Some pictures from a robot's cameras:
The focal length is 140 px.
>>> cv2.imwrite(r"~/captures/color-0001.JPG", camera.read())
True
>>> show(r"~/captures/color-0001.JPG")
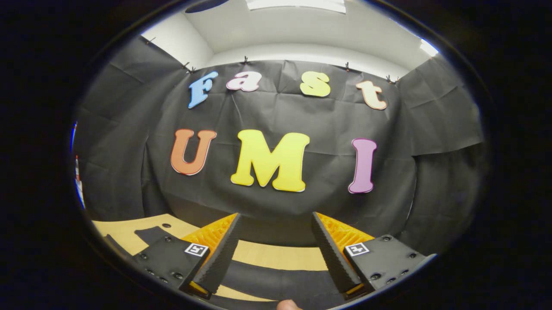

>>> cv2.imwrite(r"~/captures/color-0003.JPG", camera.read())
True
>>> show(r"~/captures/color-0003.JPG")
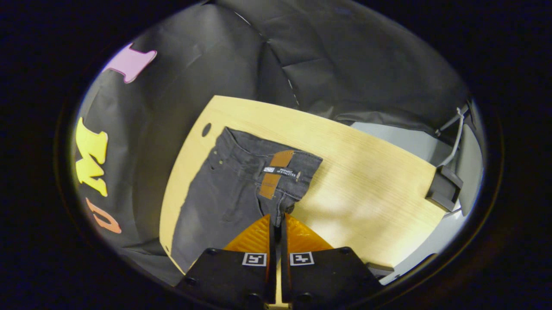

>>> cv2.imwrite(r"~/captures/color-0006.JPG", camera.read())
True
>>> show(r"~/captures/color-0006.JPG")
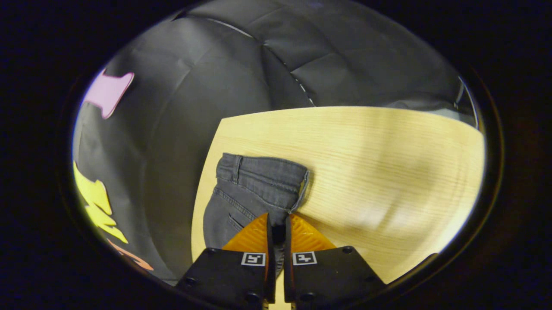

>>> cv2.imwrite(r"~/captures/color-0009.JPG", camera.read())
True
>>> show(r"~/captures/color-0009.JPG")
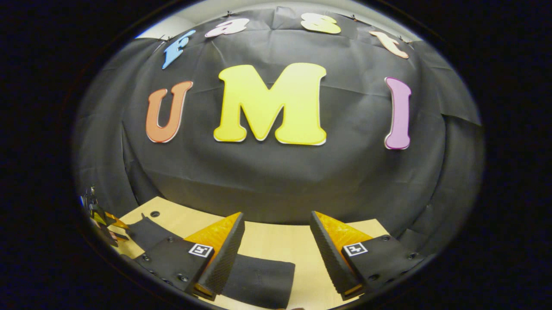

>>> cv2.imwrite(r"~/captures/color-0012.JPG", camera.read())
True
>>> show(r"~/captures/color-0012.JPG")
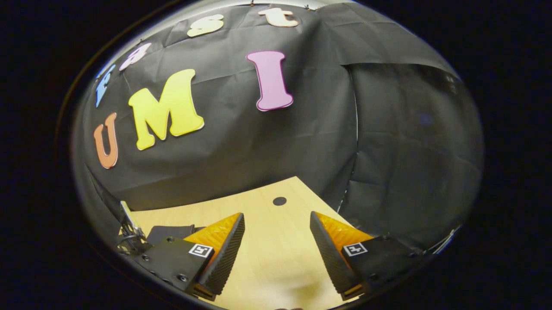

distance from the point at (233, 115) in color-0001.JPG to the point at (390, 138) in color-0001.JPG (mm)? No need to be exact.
999

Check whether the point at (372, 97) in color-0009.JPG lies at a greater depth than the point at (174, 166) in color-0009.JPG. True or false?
False

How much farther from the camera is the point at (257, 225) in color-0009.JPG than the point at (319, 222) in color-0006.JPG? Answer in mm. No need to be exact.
370

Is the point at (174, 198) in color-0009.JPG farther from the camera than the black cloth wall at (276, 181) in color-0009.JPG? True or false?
True

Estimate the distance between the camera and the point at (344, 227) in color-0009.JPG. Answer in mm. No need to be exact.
96

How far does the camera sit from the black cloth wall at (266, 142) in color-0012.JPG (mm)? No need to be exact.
575

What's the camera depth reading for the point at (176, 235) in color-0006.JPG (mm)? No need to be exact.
360

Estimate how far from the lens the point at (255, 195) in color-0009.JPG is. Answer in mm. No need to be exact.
465

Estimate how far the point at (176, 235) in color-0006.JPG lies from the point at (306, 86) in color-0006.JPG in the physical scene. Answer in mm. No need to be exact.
972

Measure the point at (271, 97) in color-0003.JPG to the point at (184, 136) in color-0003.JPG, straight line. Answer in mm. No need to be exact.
501

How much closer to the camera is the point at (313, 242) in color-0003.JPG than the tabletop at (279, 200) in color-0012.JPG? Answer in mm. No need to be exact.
444

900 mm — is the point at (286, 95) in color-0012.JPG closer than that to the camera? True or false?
True

